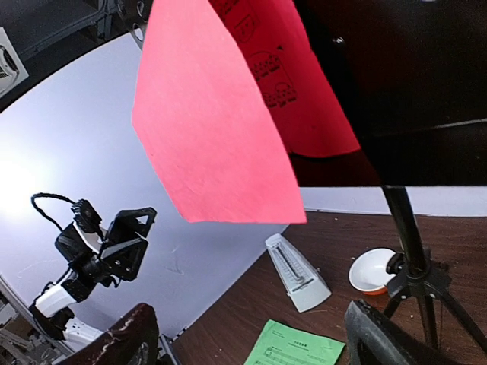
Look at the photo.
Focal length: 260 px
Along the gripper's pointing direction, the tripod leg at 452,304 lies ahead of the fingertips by fifty-one millimetres.
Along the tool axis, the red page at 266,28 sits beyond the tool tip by eighty millimetres.
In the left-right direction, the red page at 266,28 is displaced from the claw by nine millimetres right.
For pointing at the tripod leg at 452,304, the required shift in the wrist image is down.
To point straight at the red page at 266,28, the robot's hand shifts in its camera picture up.
